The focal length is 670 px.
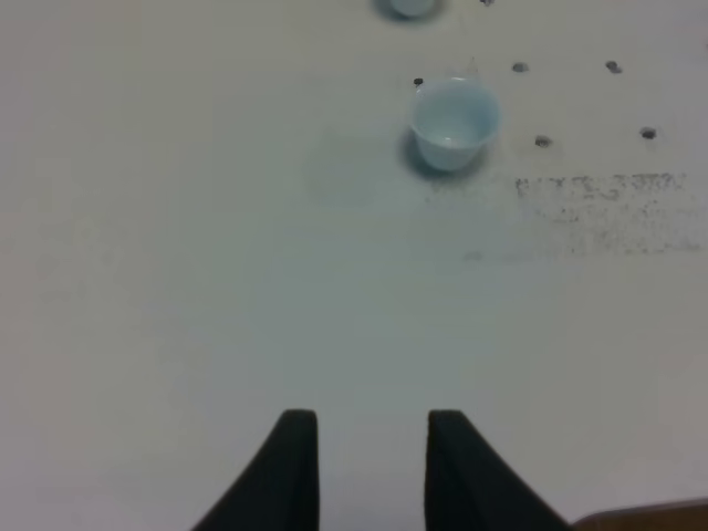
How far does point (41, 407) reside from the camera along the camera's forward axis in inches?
13.51

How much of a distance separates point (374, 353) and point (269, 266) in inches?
3.21

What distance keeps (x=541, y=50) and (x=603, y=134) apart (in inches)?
3.40

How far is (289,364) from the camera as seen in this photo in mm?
357

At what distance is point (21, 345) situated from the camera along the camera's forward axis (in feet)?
1.183

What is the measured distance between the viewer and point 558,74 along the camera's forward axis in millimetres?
476

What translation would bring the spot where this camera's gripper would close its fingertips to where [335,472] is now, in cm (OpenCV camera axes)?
(-1.5, 6.9, 20.4)

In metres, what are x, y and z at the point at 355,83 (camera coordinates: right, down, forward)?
(-0.003, -0.129, 0.468)

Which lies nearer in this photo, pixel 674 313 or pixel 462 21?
pixel 674 313

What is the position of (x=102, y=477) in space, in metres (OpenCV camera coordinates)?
(-0.124, 0.100, 0.326)

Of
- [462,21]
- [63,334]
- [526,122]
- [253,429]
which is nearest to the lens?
[253,429]

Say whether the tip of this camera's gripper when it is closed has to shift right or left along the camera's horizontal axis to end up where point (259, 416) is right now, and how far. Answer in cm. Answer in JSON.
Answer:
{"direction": "left", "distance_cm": 5.5}

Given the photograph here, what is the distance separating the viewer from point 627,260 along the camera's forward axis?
39.6 centimetres

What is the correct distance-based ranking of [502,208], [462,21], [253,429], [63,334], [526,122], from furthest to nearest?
[462,21]
[526,122]
[502,208]
[63,334]
[253,429]

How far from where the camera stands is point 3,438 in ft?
1.098

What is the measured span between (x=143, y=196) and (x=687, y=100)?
1.208ft

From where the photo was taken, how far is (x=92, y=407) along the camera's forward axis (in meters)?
0.344

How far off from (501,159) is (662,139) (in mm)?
109

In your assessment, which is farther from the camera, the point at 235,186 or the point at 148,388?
the point at 235,186

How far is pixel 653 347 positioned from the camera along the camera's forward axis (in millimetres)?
366

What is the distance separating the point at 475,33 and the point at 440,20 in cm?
2.8

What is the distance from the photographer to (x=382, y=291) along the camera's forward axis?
15.02 inches

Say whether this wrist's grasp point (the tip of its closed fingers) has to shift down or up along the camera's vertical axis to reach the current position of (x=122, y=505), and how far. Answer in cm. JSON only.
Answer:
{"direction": "down", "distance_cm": 8.1}

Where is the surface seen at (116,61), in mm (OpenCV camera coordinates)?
(-171, -146, 475)

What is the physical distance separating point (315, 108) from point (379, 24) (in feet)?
0.318

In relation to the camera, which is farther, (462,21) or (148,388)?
(462,21)

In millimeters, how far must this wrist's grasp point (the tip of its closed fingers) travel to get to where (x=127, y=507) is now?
239
